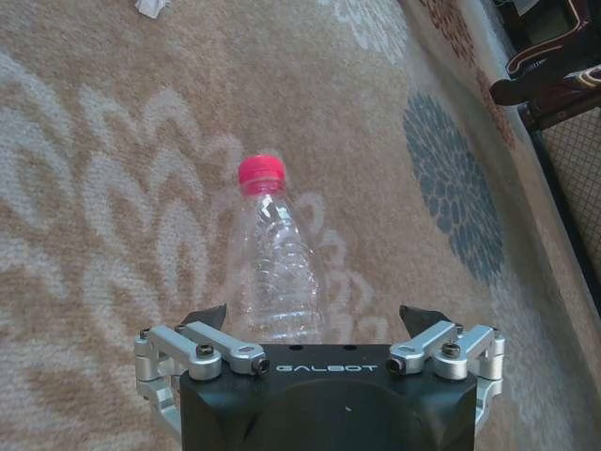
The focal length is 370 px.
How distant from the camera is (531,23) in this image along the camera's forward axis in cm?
239.6

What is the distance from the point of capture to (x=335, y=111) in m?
0.45

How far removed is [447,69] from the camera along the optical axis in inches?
37.10

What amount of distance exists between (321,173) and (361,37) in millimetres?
332

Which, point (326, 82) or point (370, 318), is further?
point (326, 82)

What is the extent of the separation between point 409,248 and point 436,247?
8.1 cm

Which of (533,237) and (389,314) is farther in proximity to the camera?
(533,237)

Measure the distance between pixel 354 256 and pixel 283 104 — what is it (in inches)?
6.74

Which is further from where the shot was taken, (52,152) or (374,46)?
(374,46)

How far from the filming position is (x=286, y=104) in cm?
37.7

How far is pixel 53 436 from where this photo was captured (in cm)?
16.3

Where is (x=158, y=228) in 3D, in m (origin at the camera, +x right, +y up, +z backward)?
(-0.088, 0.000, -0.231)

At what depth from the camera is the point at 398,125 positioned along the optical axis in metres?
0.58

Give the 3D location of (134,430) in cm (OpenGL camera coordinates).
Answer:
(-8.4, -10.4, -18.6)

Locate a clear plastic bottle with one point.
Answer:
[275,259]

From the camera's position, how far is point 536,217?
3.809 feet

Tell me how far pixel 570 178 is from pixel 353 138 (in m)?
1.52

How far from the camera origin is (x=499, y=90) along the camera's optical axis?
4.258ft
